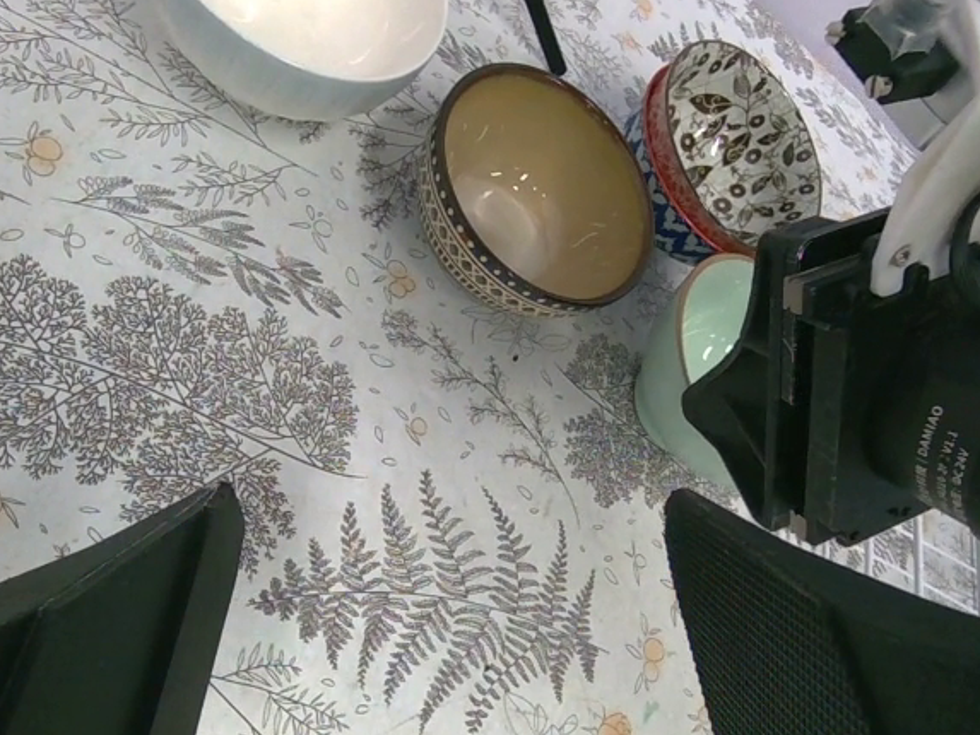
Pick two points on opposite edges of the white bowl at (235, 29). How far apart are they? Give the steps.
True span ~ 9.2 cm
Edge pixels: (185, 53), (433, 53)
Apparent span = 433 - 185 = 248 px
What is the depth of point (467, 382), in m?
0.333
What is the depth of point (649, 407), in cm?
35.4
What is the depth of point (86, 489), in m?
0.243
